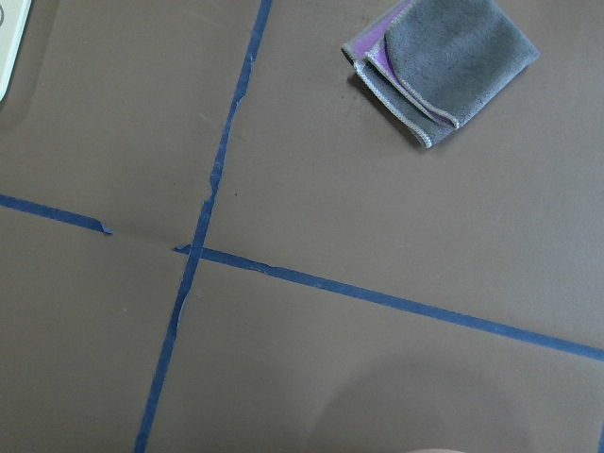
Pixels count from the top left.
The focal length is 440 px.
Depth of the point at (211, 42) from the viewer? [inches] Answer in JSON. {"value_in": 15.5}
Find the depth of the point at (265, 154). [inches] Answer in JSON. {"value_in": 15.4}
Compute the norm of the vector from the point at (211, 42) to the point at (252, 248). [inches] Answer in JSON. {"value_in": 7.4}
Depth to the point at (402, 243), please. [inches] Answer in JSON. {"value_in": 15.5}
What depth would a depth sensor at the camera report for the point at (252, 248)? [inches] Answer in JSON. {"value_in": 15.2}
